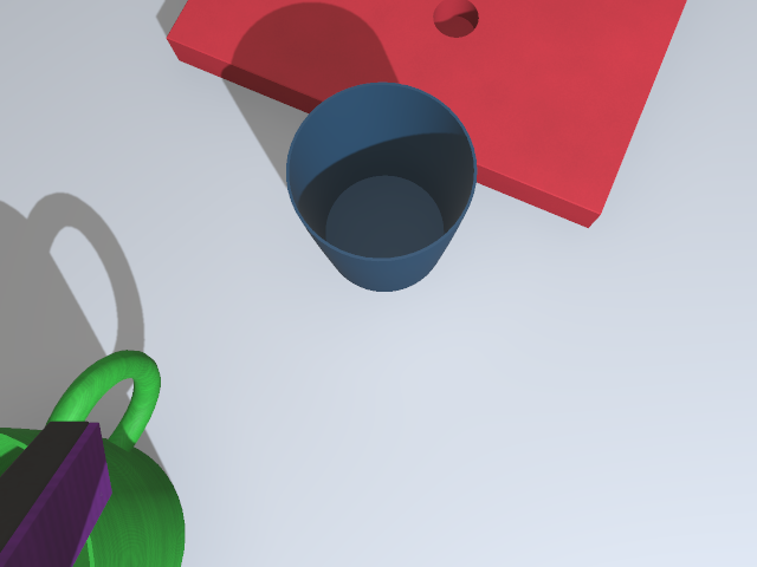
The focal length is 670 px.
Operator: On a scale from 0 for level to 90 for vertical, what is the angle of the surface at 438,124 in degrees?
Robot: 86
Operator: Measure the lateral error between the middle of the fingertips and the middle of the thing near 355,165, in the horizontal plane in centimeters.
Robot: 9.3
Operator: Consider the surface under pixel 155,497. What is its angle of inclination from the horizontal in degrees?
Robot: 87
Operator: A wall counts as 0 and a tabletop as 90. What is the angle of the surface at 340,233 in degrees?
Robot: 90
